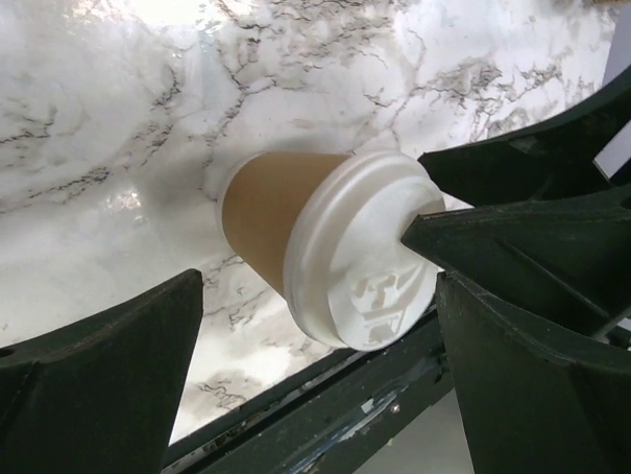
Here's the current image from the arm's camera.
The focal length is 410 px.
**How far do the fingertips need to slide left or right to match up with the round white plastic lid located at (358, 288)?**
Right by 0.6 in.

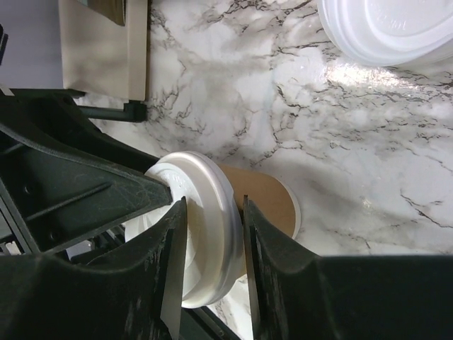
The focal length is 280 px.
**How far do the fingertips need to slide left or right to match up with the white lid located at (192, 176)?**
Left by 0.5 in.

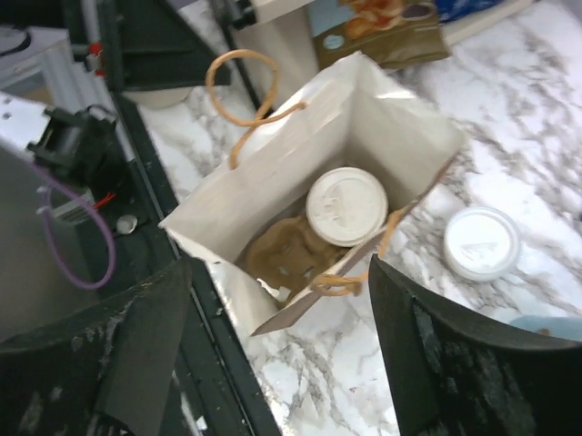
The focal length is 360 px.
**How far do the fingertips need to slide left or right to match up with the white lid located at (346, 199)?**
Right by 2.6 in.

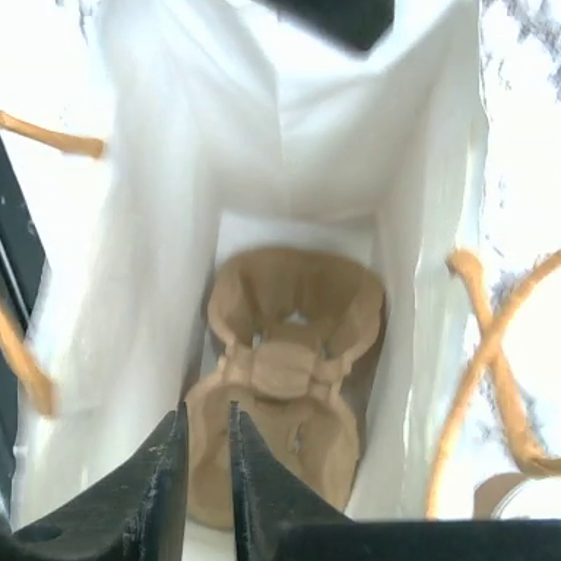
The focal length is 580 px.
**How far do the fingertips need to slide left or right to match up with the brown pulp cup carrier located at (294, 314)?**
Right by 2.0 in.

